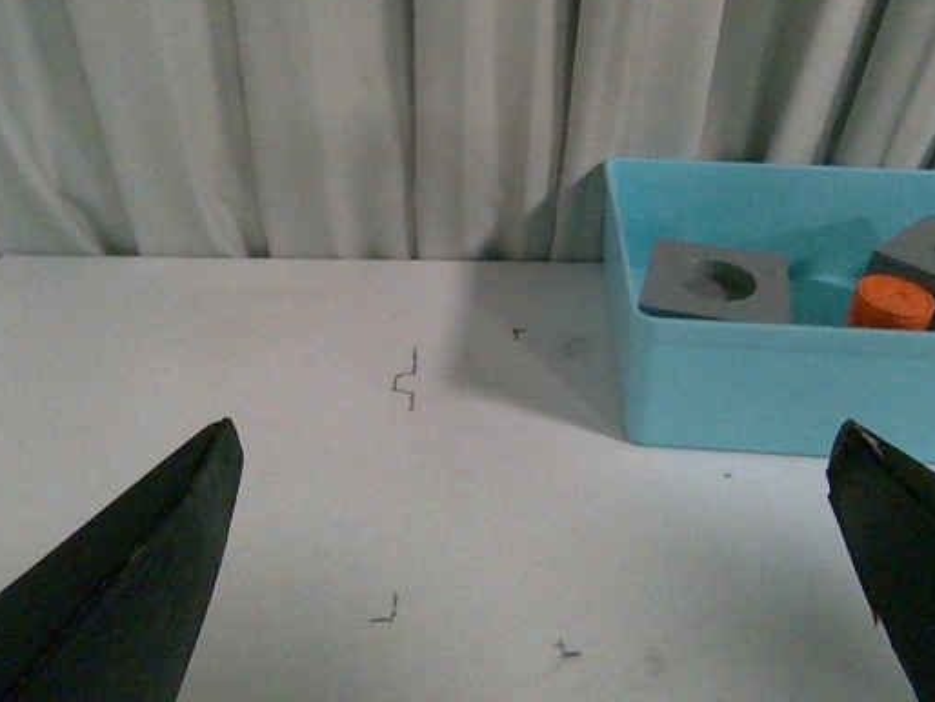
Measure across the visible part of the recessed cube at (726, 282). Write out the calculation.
Real size: about 9.1 cm
Edge pixels: (646, 276), (788, 287)
Size in the image = sqrt((788 - 646)^2 + (287 - 276)^2) = 142 px
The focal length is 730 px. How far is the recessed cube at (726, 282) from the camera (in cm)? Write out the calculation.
Depth = focal length * real size / size in the image = 730 * 9.1 / 142 = 46.8 cm
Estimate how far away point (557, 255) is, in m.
0.65
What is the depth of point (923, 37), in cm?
52.5
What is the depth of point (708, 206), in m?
0.60
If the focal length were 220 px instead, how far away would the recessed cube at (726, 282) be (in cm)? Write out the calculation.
Depth = focal length * real size / size in the image = 220 * 9.1 / 142 = 14.1 cm
